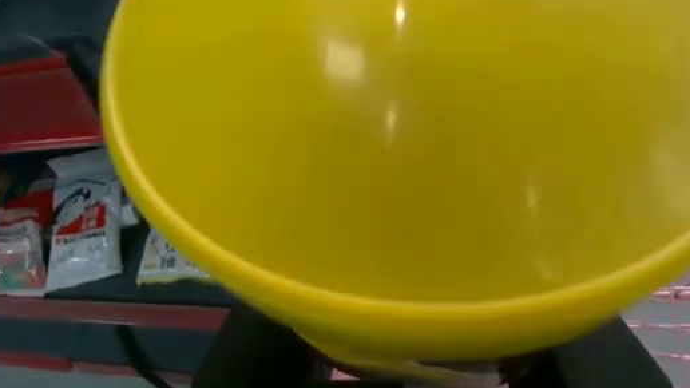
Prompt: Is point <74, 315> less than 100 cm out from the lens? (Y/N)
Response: Y

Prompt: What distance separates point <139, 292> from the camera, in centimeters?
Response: About 64.1 cm

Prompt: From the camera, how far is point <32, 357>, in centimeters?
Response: About 115.8 cm

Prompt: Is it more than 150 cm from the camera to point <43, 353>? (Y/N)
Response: N

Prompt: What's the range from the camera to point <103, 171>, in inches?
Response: About 28.4 in

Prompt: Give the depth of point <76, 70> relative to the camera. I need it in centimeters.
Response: About 18.5 cm

